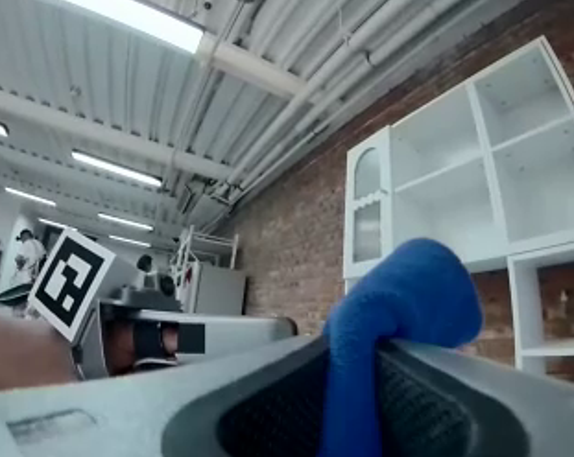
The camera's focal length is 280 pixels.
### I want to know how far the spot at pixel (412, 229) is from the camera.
1.04 m

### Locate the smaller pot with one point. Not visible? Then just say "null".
null

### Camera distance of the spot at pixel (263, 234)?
3.32 m

